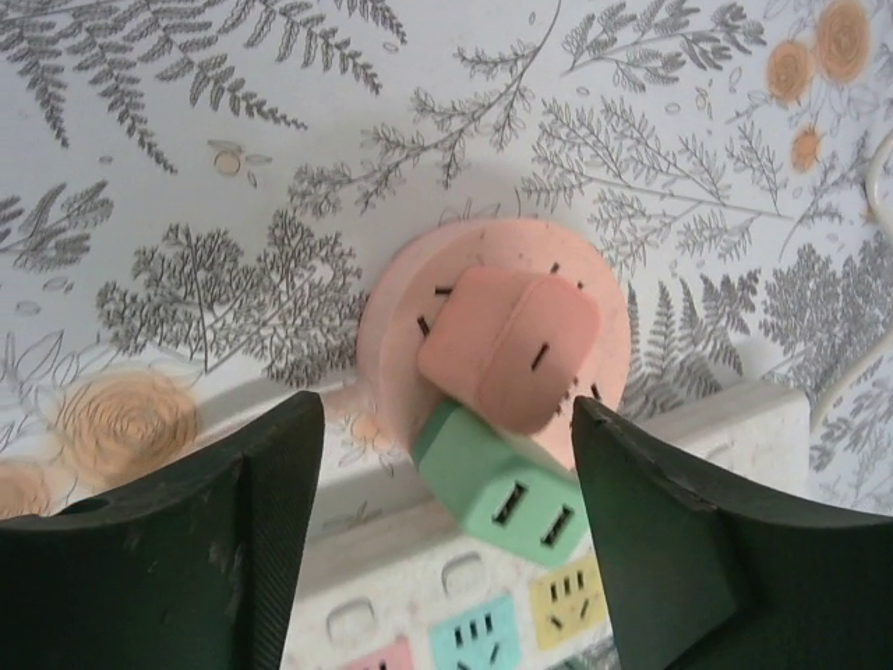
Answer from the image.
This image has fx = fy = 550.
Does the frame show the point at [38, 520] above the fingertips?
No.
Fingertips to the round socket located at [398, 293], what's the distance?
1.7 inches.
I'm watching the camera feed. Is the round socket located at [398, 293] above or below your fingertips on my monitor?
Above.
